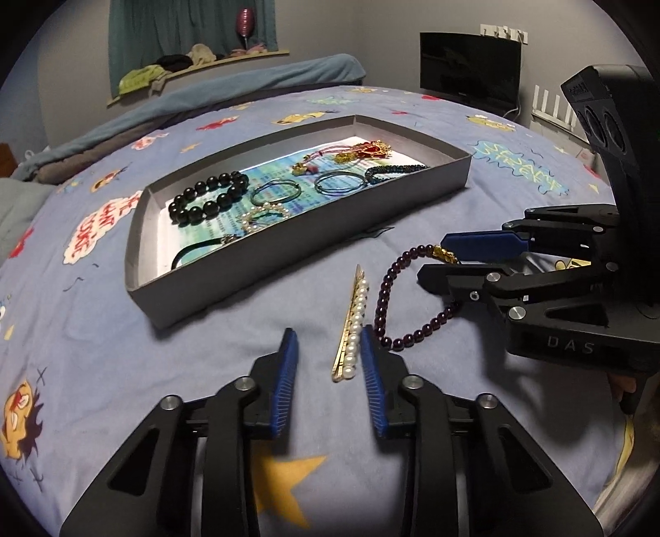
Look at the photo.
what is distance of the grey tray seen at (256, 273) to the camera
Report lengths in millimetres.
Answer:
146
Find which of pixel (402, 199) and pixel (172, 391) lies farther from the camera.
Answer:
pixel (402, 199)
How far off is the pearl hair clip seen at (353, 326) from whoever took this picture, in millimetres?
Answer:
121
